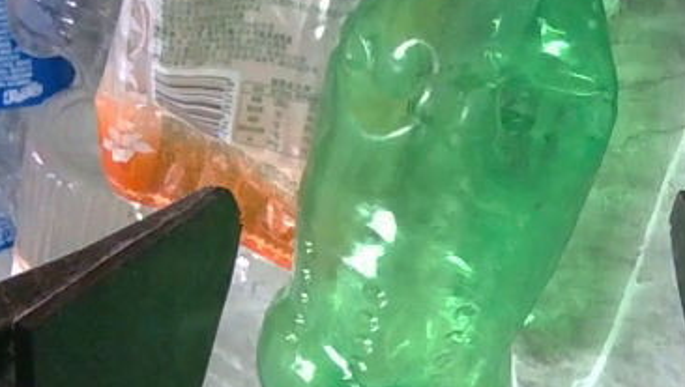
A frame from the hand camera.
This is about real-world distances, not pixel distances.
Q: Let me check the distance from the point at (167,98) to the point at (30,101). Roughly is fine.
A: About 15 cm.
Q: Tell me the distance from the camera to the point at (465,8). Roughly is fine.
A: Estimated at 15 cm.
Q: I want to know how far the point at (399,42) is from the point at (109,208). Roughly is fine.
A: The distance is about 21 cm.
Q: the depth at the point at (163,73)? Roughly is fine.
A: 21 cm, roughly.
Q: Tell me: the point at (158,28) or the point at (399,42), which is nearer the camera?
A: The point at (399,42) is closer.
